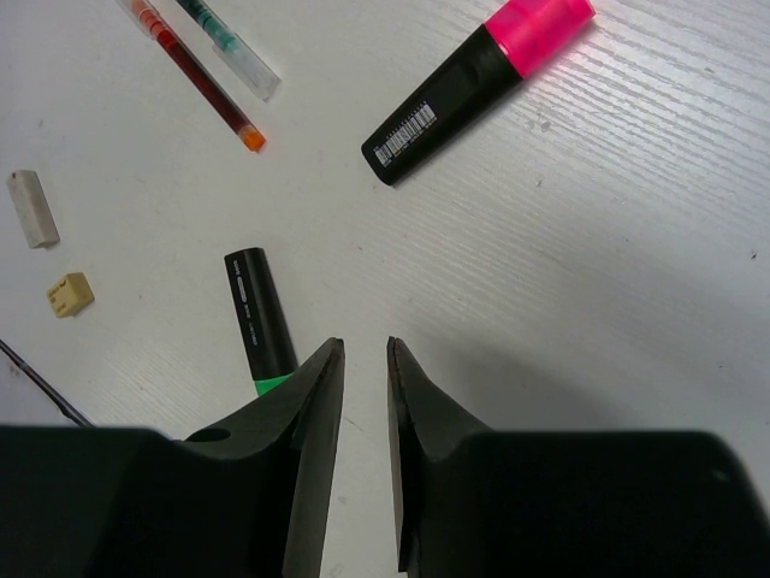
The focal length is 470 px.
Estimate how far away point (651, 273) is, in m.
0.18
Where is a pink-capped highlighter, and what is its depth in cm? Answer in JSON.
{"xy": [527, 30], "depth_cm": 17.4}
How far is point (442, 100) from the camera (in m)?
0.19
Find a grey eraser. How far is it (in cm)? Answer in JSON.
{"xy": [25, 187], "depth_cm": 33.9}
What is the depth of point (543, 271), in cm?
20.3
